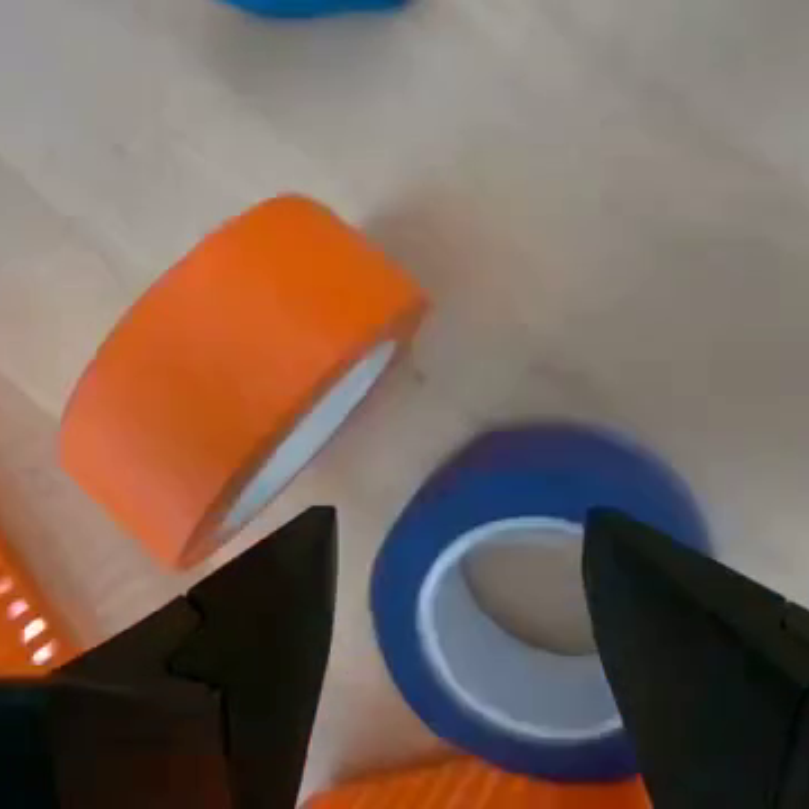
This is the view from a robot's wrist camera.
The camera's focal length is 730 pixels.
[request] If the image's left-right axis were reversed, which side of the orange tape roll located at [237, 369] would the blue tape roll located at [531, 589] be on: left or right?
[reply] left
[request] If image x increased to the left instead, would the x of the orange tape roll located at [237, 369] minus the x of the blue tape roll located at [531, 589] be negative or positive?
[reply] positive
